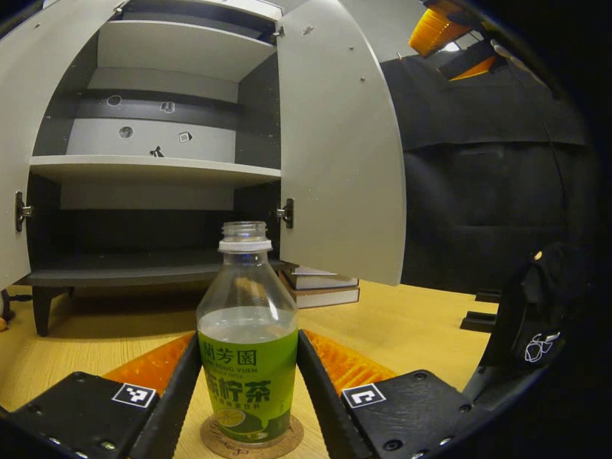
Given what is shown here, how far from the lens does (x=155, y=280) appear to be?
0.30 m

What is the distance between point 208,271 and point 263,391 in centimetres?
29.5

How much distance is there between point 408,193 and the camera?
47.18 inches

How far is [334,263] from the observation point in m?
0.35

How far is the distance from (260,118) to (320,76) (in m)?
0.22

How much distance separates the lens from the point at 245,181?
0.49 meters

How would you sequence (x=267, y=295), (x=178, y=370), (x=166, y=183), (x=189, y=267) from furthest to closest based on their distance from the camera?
(x=166, y=183) > (x=189, y=267) > (x=267, y=295) > (x=178, y=370)

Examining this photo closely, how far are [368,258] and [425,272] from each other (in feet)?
3.82

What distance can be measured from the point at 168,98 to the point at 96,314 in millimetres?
689

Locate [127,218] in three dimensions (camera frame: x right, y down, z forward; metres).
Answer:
(-0.431, -0.032, 0.459)

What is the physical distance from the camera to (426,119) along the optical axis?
3.707 ft

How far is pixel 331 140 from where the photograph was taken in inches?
13.68

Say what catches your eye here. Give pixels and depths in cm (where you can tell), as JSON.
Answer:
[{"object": "grey cabinet", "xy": [155, 170], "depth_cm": 32.0}, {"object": "clear bottle", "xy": [247, 331]}, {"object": "black pouch", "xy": [533, 317]}, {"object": "round cork coaster", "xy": [251, 453]}]

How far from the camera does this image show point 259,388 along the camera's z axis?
103mm

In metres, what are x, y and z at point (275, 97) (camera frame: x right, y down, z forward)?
(-0.051, -0.343, 0.463)

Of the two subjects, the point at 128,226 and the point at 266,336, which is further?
the point at 128,226

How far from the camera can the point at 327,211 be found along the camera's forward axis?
0.36 metres

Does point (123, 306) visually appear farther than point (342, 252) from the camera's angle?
Yes
